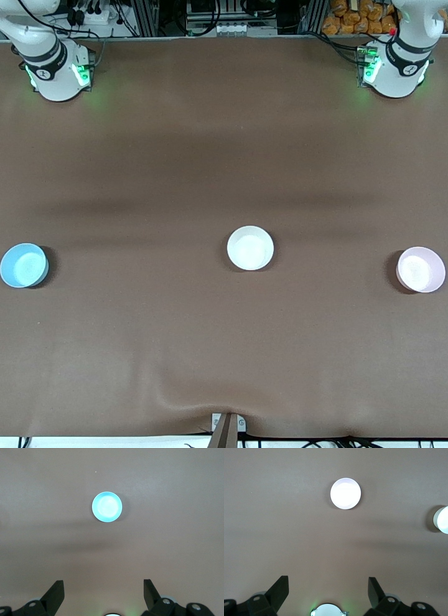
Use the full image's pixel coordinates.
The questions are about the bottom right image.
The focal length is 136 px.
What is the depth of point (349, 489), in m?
0.57
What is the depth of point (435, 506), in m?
0.56
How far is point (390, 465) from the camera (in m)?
0.54
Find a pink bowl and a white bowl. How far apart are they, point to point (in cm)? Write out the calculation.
Pink bowl: at (345, 493), depth ≈ 57.3 cm
White bowl: at (442, 519), depth ≈ 54.3 cm
Difference in the image plane ≈ 40.8 cm
Depth difference = 57.3 - 54.3 = 3.0 cm
Distance = √(difference in the image plane² + depth difference²) = √(40.8² + 3.0²) = 40.9 cm
